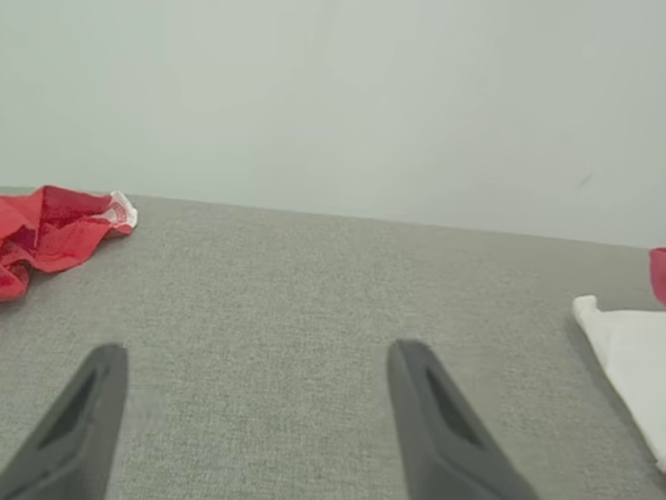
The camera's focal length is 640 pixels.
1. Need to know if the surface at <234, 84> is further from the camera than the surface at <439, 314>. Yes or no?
yes
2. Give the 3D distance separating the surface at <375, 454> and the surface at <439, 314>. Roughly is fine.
12 cm
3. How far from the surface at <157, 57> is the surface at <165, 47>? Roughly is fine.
1 cm
